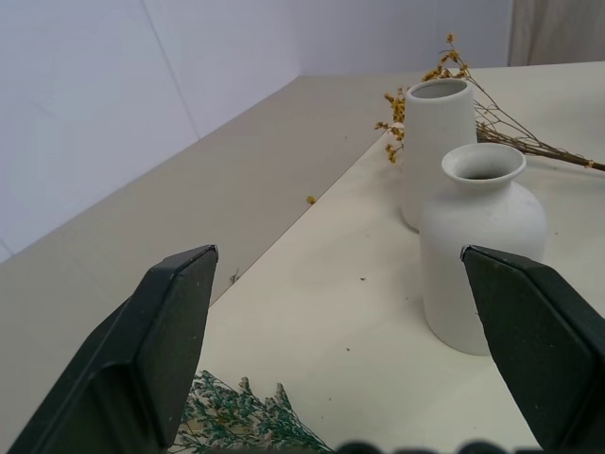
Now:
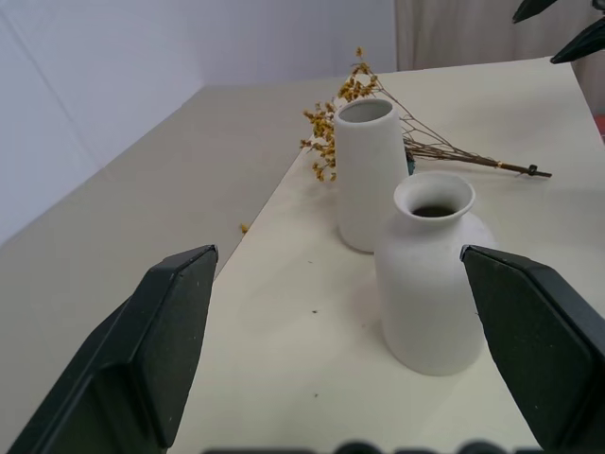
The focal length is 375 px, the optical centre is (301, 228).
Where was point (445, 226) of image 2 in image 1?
[490, 193]
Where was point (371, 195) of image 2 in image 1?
[435, 174]
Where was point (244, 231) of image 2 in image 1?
[312, 202]
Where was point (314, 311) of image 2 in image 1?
[362, 278]
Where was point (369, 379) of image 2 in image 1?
[401, 346]
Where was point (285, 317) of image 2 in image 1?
[333, 280]
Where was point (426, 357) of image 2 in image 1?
[460, 330]
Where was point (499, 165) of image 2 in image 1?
[590, 164]
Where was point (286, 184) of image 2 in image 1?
[360, 166]
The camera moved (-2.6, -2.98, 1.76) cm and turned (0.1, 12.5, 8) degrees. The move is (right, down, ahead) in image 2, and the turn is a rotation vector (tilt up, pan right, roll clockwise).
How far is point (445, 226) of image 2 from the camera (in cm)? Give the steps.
Match in image 1: (490, 193)
Lens distortion: small
Corrected for the turn = (490, 193) rotated by (-0.1, -12.5, -8) degrees = (390, 178)
Disparity in x = 390 - 445 = -55 px
Pixels from centre = 390 - 301 = 89 px
Depth = (focal length × move right - pixels from centre × move ahead) / disparity = (375 × (-2.6) - 89 × 1.76) / (-55) = (-975 - 156.64) / (-55) = -1131.64 / (-55) = 20.6 cm
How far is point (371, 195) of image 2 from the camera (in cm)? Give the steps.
Match in image 1: (435, 174)
Lens distortion: small
Corrected for the turn = (435, 174) rotated by (-0.1, -12.5, -8) degrees = (340, 166)
Disparity in x = 340 - 371 = -31 px
Pixels from centre = 340 - 301 = 39 px
Depth = (focal length × move right - pixels from centre × move ahead) / disparity = (375 × (-2.6) - 39 × 1.76) / (-31) = (-975 - 68.64) / (-31) = -1043.64 / (-31) = 33.7 cm
